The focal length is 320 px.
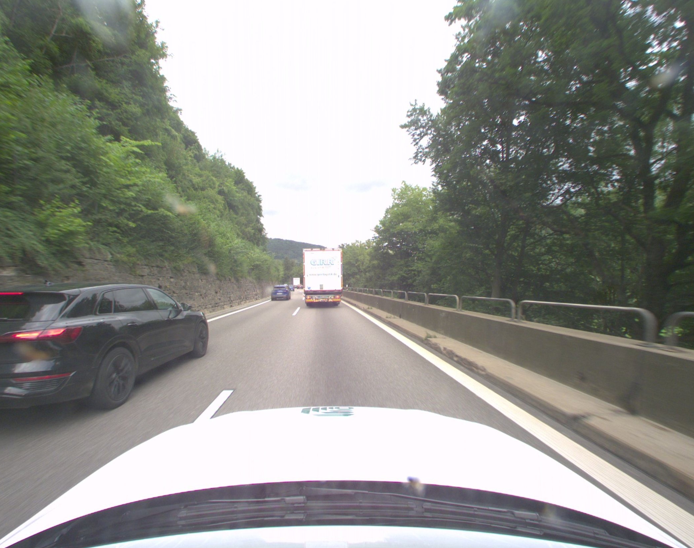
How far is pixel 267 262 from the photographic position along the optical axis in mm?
42258

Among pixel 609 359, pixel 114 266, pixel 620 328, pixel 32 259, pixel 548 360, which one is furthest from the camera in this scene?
pixel 620 328

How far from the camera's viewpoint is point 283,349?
7639 millimetres

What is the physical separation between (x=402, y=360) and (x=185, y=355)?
4.23 metres

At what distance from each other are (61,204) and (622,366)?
11.2 meters

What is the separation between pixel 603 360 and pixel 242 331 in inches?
374

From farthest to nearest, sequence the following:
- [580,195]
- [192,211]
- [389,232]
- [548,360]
[389,232] → [580,195] → [192,211] → [548,360]

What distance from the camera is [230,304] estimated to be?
70.7ft

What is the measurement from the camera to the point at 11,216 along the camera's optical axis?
641 centimetres

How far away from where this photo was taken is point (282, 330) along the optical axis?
10.9 metres

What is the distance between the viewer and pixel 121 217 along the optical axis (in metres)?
10.6

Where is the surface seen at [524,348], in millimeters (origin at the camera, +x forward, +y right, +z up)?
(5496, 2891, -1215)

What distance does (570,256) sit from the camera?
20414 millimetres

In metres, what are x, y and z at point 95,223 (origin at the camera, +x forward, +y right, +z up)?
(9.37, -7.75, 1.53)

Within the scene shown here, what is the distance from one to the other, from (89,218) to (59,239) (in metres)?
2.39

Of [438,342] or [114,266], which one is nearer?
[438,342]

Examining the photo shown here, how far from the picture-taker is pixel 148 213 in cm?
1132

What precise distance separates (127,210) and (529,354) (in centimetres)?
1241

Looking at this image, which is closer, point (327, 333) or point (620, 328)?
point (327, 333)

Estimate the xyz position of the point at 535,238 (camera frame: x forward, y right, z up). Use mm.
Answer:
(21975, 12101, 2254)

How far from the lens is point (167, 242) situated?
45.9ft

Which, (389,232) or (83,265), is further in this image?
(389,232)

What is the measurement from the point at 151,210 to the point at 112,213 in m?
1.25
